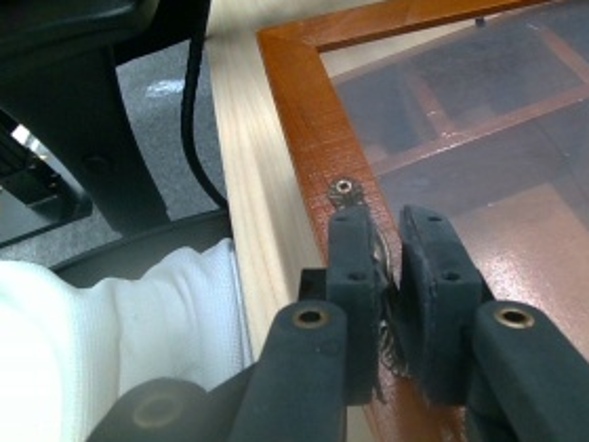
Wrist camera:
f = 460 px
The estimated depth of the surface at <215, 59> from the camera is 36.6 centimeters.
Straight-line distance, the surface at <322, 175> to the surface at <11, 247>: 145.6 centimeters.
Relative to the camera, the white sleeve at <57, 365> sits at a depth of 28.2 centimeters.
Of the surface at <322, 175> and the surface at <11, 247>, the shallower in depth is the surface at <322, 175>.
The camera's distance to the surface at <30, 215> is greater than its distance to the surface at <472, 198> by 120.4 centimeters.
Between the surface at <45, 89> and the surface at <569, 91>, the one closer to the camera is the surface at <569, 91>.
The straight-line distance between the white sleeve at <57, 365> and the surface at <30, 215> is 124.9 centimeters.
